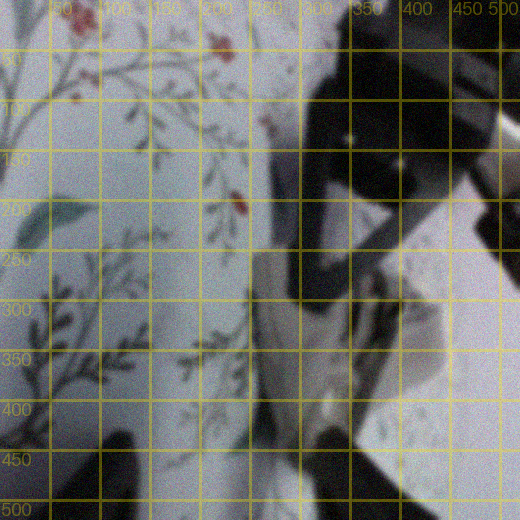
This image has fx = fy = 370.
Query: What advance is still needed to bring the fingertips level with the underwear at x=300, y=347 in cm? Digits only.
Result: 4.2
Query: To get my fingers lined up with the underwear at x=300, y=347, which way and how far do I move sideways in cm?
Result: 2.8 to the right
